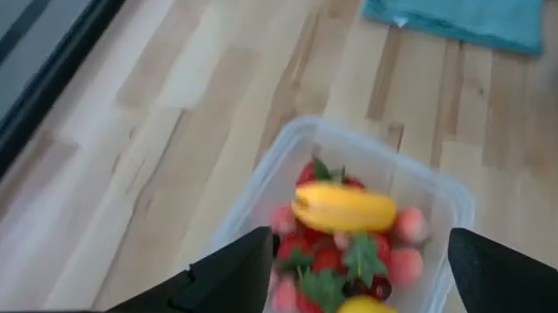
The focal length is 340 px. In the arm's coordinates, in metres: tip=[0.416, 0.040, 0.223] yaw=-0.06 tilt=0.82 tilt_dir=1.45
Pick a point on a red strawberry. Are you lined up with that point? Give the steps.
Red strawberry: pixel (310, 311)
Going straight down, the gripper lands at: (330, 308)
Error right in the picture: about -0.015 m
Error up in the picture: about -0.001 m
Picture right, in the arm's axes = (cos(yaw), sin(yaw)) = (cos(-0.06), sin(-0.06)) = (0.998, -0.060)
Picture up, in the arm's axes = (-sin(yaw), cos(yaw)) = (0.060, 0.998)
Move = error right * picture right + error up * picture up = -0.015 * (0.998, -0.060) + (-0.001) * (0.060, 0.998) = (-0.015, 0.000) m
Goal = tip + move = (0.416, 0.040) + (-0.015, 0.000) = (0.401, 0.040) m
Length of the move = sqrt((-0.015)^2 + 0.000^2) = 0.015 m
Lined up (within 0.02 m)? 0.015 < 0.02, so yes
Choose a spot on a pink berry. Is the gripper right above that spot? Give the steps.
Pink berry: pixel (405, 268)
Going straight down, the gripper lands at: (330, 308)
Error right in the picture: about 0.063 m
Error up in the picture: about 0.034 m
Picture right, in the arm's axes = (cos(yaw), sin(yaw)) = (cos(-0.06), sin(-0.06)) = (0.998, -0.060)
Picture up, in the arm's axes = (-sin(yaw), cos(yaw)) = (0.060, 0.998)
Move = error right * picture right + error up * picture up = 0.063 * (0.998, -0.060) + 0.034 * (0.060, 0.998) = (0.065, 0.030) m
Goal = tip + move = (0.416, 0.040) + (0.065, 0.030) = (0.481, 0.070) m
Length of the move = sqrt(0.065^2 + 0.030^2) = 0.072 m
Lined up (within 0.02 m)? 0.072 >= 0.02, so no
